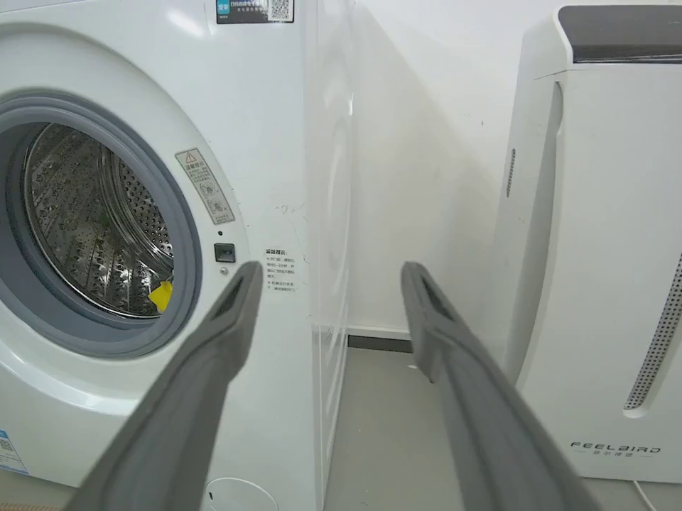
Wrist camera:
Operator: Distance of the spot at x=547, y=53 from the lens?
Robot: Approximately 17.7 in.
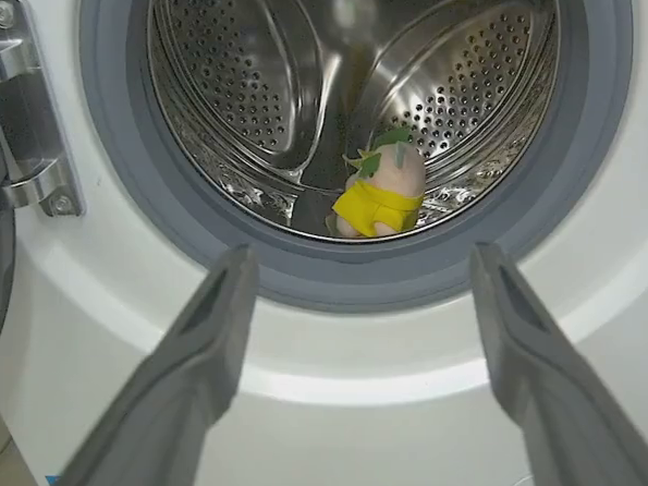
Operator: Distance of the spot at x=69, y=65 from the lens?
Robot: Approximately 13.3 in.
